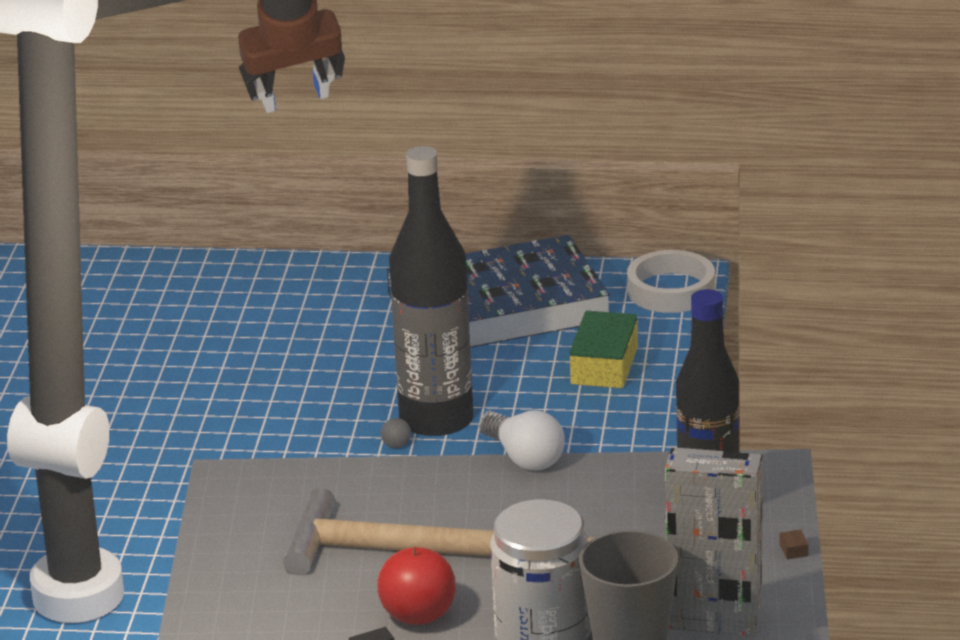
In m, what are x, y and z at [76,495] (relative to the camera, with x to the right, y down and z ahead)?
(-0.369, 0.160, 3.039)

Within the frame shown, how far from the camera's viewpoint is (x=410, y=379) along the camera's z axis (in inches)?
130.62

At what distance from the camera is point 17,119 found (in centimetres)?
564.6

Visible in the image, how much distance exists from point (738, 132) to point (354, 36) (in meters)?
0.775

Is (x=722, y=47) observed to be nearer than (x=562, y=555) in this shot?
No

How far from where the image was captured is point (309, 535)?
3153mm

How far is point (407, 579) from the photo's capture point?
3026 mm

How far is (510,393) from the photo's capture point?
11.180ft

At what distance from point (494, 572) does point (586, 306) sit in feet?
1.908

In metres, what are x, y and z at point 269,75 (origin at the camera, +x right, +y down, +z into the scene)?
(-0.213, -0.247, 3.361)

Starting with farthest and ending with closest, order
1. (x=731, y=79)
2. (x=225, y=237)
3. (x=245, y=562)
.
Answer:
(x=731, y=79), (x=225, y=237), (x=245, y=562)

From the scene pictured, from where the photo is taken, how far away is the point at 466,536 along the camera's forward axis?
10.311ft

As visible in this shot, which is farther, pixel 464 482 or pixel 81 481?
pixel 464 482

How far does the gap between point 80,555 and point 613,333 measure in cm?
65.0

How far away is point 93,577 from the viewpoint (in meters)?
3.091

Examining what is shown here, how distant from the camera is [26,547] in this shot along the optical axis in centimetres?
320.1

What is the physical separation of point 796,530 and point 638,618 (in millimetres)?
273
